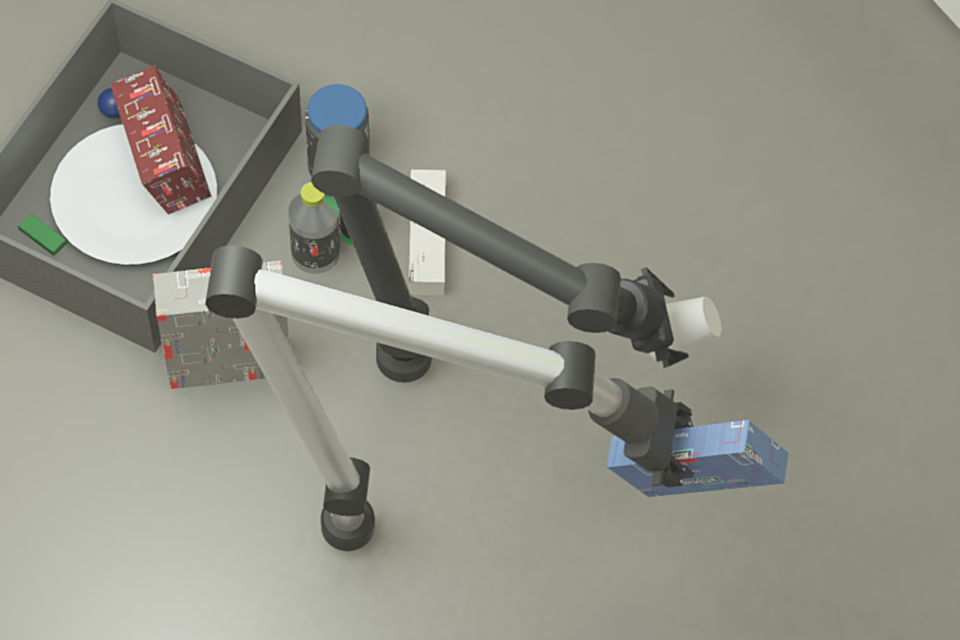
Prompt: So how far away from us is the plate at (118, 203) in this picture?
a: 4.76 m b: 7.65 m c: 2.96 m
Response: c: 2.96 m

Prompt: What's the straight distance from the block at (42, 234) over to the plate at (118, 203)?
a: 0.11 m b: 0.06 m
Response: a: 0.11 m

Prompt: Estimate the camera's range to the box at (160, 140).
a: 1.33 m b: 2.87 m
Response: b: 2.87 m

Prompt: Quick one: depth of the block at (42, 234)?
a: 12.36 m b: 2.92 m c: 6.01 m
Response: b: 2.92 m

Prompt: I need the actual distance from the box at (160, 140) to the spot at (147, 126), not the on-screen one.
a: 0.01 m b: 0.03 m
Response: b: 0.03 m

